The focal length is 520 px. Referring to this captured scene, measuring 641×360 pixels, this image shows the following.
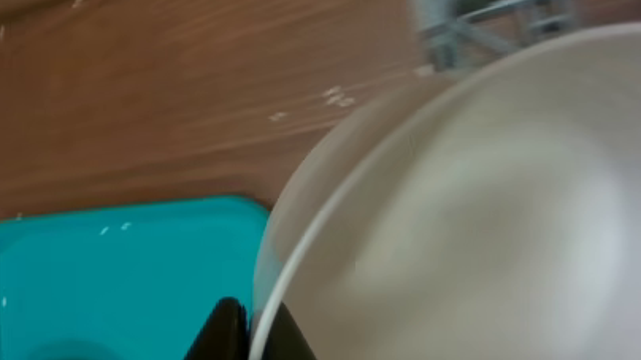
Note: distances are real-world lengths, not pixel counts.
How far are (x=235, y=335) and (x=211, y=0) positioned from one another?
1.182 ft

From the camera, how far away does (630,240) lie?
0.366 feet

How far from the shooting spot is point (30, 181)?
43.7cm

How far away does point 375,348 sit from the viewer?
0.112m

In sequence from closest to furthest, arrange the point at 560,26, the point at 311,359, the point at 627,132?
the point at 311,359
the point at 627,132
the point at 560,26

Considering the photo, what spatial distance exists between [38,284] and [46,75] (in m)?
0.188

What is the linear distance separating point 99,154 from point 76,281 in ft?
0.358

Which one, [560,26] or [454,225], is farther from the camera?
[560,26]

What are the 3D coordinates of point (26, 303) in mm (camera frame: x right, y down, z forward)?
(-261, 111, 434)

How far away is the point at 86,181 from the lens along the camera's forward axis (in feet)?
1.382

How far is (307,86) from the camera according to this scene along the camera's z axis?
14.57 inches

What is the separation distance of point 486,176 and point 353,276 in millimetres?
33

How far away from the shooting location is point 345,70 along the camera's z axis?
36.3 cm

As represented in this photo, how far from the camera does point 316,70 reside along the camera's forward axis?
0.368 metres

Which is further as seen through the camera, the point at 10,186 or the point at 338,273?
the point at 10,186

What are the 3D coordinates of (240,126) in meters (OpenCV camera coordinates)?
(-0.061, -0.041, 0.383)

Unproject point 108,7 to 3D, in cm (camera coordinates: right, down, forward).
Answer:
(-18.3, -15.0, 41.7)

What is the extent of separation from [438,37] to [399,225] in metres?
0.171

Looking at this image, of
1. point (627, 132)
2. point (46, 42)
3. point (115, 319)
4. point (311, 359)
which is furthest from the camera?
point (46, 42)

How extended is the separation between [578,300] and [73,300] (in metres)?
0.409

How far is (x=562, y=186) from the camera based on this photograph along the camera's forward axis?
111 millimetres

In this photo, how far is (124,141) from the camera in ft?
1.349

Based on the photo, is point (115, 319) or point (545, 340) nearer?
point (545, 340)
